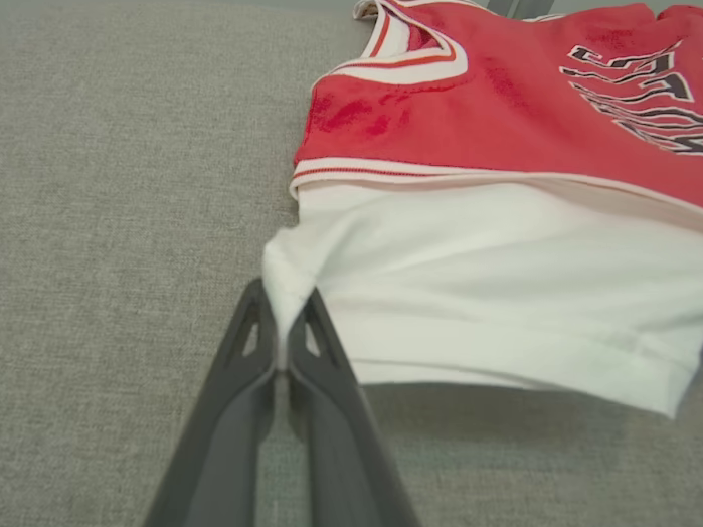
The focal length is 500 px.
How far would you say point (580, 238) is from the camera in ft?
0.548

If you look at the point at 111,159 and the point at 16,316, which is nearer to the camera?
the point at 16,316

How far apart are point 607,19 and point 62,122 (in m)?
0.341

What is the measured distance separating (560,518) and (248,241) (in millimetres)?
129

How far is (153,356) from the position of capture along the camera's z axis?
14.7 centimetres

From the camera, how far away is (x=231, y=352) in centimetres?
8.3

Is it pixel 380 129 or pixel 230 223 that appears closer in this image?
pixel 230 223

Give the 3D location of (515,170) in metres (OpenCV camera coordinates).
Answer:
(0.062, -0.036, 0.203)

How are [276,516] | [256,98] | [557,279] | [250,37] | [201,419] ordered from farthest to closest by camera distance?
[250,37]
[256,98]
[557,279]
[276,516]
[201,419]

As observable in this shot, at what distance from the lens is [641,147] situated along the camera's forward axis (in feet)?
0.770

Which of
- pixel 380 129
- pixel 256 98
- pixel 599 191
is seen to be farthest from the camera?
pixel 256 98

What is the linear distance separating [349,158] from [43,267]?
0.401ft

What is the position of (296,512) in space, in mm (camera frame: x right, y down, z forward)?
(-15, 66, 129)

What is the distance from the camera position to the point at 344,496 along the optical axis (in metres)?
0.064

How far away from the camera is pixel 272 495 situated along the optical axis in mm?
131

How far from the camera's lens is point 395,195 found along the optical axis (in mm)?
178

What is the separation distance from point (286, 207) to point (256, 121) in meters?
0.061

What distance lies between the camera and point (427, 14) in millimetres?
304

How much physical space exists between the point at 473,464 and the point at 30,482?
4.88 inches

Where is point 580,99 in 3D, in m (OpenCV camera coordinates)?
(0.110, -0.080, 0.260)

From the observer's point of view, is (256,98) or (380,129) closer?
(380,129)

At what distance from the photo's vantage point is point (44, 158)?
0.639ft
